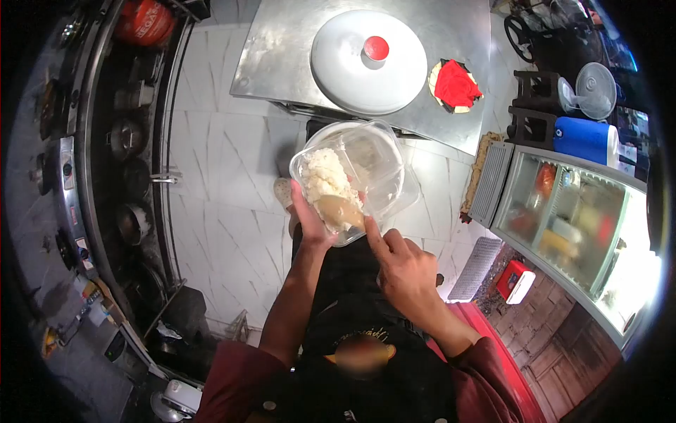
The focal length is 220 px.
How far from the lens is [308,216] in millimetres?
375

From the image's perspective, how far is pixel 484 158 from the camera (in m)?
1.24

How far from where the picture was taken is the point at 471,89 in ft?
1.39

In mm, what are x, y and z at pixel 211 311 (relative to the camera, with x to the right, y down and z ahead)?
(-1158, 1007, 1572)

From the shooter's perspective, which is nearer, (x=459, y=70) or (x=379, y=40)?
(x=379, y=40)

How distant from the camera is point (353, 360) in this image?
0.24 m

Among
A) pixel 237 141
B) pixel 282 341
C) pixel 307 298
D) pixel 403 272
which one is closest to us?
pixel 403 272

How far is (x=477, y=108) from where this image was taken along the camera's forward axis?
461 mm

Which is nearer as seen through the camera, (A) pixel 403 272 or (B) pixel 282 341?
(A) pixel 403 272

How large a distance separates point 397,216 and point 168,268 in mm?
1757

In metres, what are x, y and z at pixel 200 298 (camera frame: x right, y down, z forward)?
(-1.201, 0.844, 1.491)

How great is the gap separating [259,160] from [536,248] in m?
1.73

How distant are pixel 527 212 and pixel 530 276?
154.0 cm

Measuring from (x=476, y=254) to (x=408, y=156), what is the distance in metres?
1.08

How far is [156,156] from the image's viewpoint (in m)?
0.96

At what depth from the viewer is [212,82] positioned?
103.9cm

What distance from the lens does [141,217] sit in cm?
94.2

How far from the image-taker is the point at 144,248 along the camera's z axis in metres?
1.05

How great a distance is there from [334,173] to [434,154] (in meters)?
1.16

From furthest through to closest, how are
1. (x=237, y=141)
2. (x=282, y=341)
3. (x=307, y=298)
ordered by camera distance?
(x=237, y=141) → (x=307, y=298) → (x=282, y=341)

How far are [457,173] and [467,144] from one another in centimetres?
98.0

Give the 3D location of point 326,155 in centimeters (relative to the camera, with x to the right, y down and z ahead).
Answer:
(-1.8, -8.5, 38.0)

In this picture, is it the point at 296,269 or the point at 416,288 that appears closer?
the point at 416,288
